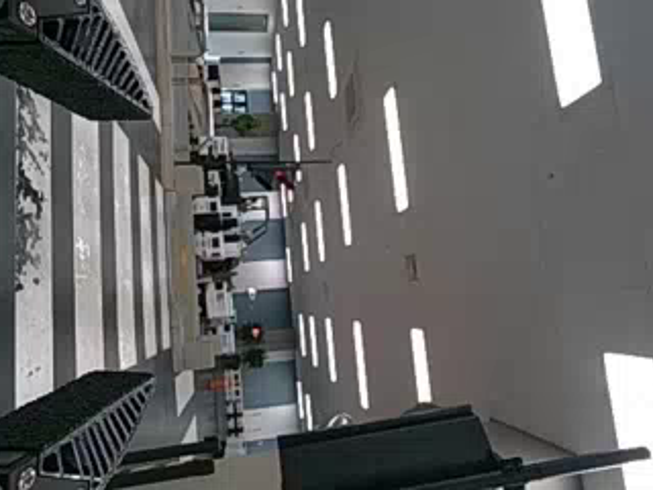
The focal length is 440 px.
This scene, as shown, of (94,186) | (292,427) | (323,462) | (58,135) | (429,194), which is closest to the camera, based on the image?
(323,462)

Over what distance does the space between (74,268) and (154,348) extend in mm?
2437

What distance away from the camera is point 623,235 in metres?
1.921

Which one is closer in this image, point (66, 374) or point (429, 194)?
point (66, 374)

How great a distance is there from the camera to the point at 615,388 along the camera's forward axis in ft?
6.611

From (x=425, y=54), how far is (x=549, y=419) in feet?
9.632

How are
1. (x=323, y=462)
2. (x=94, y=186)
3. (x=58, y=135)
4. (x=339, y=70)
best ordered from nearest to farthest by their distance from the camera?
(x=323, y=462) < (x=58, y=135) < (x=94, y=186) < (x=339, y=70)

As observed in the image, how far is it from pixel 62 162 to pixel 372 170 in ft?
11.524

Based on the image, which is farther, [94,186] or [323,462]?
[94,186]

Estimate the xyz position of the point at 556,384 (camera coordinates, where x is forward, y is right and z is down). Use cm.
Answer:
(241.7, 124.1, 75.8)

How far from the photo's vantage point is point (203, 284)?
29.359 ft

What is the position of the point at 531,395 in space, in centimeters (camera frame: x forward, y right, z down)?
(263.8, 121.1, 88.8)

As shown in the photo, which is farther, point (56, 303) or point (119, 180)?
point (119, 180)

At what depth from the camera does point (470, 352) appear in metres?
3.327

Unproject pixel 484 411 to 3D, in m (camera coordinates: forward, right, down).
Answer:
(3.174, 1.124, 1.186)

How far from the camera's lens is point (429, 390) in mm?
4116

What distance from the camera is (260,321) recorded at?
41.330 feet

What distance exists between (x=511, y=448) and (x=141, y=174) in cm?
443.1

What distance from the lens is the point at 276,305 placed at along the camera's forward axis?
497.60 inches

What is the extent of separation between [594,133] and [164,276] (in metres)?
5.203

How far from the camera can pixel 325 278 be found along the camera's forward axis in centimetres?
884.5

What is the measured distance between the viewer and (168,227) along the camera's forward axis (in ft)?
21.265

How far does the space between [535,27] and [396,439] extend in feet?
7.231
